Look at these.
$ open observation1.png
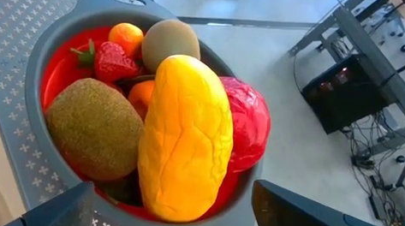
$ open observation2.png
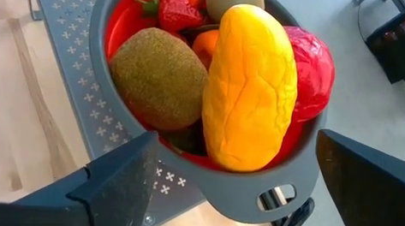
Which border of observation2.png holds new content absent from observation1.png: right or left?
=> left
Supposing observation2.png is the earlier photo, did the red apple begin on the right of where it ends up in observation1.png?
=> yes
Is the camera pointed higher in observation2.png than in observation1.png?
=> no
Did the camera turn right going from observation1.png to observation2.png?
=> no
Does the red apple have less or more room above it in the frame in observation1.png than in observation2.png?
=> more
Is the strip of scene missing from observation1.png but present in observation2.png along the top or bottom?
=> bottom
